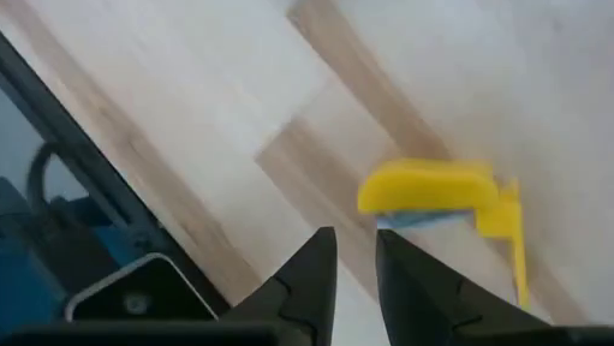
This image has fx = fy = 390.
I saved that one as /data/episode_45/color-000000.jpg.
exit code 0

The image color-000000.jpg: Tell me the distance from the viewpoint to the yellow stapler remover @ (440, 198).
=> 0.116 metres
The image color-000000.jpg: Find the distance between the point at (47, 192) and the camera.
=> 0.179 metres
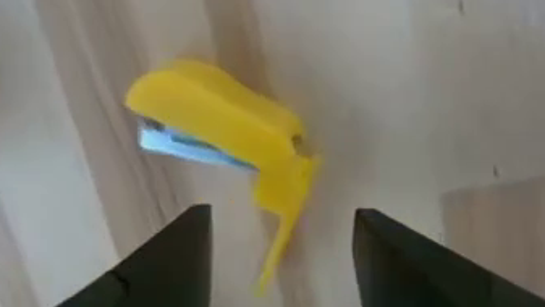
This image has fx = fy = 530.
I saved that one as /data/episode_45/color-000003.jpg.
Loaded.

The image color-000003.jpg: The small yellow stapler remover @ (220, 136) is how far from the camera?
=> 0.113 metres
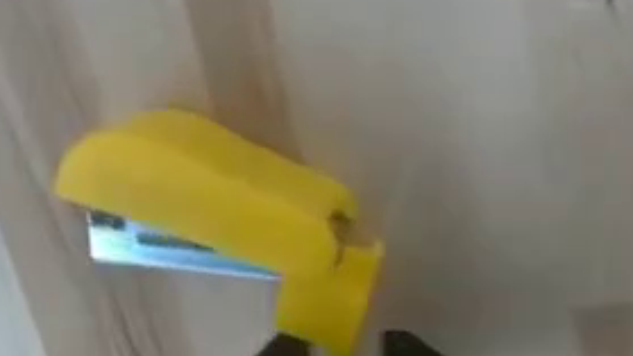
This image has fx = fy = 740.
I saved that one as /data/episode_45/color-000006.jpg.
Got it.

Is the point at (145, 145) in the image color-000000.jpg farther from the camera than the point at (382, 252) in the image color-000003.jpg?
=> Yes
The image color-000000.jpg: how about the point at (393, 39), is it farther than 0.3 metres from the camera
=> No
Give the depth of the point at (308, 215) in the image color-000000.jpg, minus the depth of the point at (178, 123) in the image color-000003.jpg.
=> 0.030 metres
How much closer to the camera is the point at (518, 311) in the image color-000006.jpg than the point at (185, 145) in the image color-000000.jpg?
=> 0.048 metres
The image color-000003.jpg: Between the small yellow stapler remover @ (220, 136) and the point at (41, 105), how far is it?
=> 0.057 metres
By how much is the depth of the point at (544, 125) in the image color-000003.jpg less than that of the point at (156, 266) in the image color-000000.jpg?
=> 0.035 metres
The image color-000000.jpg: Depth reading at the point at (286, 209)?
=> 0.146 metres
